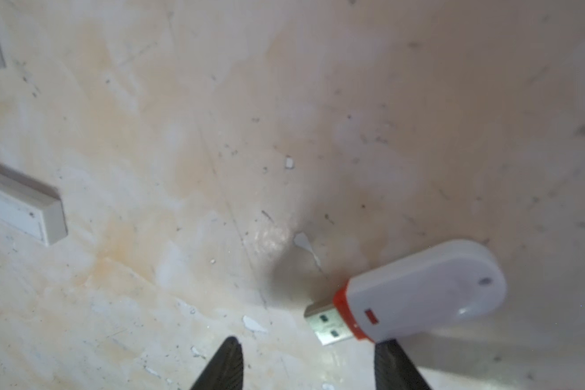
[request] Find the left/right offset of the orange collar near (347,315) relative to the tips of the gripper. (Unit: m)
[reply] It's 0.012 m right.
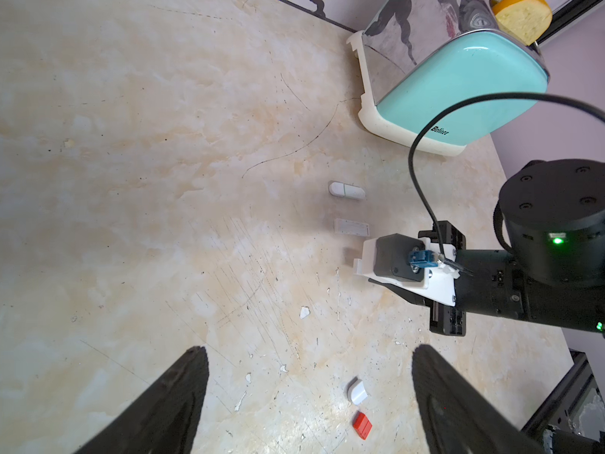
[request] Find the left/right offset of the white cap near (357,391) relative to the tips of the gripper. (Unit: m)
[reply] It's 0.055 m right.
